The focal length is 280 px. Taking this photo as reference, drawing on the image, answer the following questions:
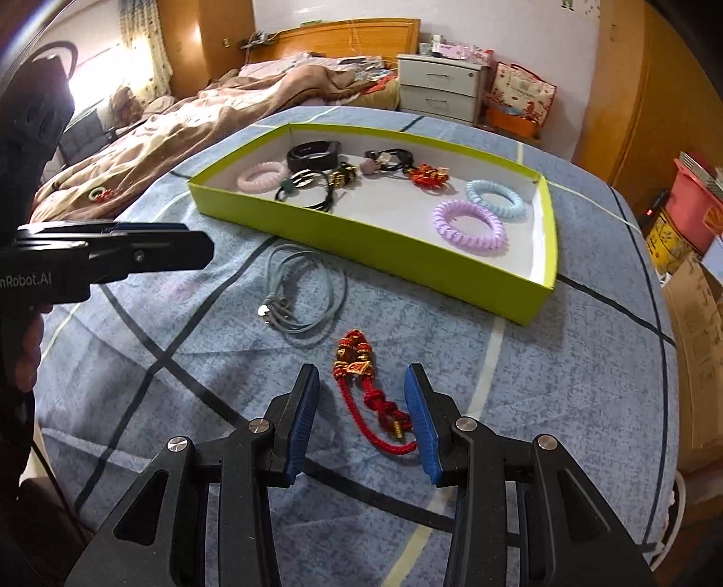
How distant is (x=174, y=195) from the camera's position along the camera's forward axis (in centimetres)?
23.9

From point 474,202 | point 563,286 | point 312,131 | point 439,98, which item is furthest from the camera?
point 439,98

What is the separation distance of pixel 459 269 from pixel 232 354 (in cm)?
12.3

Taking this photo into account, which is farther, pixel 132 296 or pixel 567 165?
pixel 567 165

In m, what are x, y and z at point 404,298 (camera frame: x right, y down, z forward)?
(0.024, -0.002, 0.151)

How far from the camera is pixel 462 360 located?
12.8 centimetres

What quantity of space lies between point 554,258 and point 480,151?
0.457 feet

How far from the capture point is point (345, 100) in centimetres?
88.3

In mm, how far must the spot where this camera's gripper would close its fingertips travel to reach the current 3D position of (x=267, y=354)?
49

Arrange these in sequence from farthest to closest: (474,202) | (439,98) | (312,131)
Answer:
(439,98), (312,131), (474,202)

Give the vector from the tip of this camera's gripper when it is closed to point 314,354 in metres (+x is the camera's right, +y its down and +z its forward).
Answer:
(-0.023, -0.011, 0.004)

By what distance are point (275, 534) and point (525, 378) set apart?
136mm

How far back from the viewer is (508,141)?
0.30m

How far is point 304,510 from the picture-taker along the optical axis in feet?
0.29

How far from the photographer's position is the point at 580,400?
4.19 inches

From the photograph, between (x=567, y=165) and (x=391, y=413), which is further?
(x=567, y=165)

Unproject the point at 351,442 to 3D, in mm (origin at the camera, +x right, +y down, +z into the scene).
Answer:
(-4, 59, 107)

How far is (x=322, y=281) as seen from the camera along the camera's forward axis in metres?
0.16

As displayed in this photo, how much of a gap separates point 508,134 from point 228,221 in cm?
156.8

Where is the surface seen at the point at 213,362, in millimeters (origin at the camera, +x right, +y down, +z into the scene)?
(-76, 31, 129)

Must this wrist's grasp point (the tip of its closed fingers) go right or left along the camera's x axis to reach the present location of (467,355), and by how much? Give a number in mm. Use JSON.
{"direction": "right", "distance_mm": 52}

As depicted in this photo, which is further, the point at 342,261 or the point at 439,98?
the point at 439,98

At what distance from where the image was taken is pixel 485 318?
0.464 feet

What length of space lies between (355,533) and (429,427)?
0.06 meters

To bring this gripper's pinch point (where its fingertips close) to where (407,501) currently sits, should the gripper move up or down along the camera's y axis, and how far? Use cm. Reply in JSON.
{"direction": "down", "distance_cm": 4.3}

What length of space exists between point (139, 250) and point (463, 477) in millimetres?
140

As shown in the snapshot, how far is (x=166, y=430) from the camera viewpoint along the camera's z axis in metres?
0.10
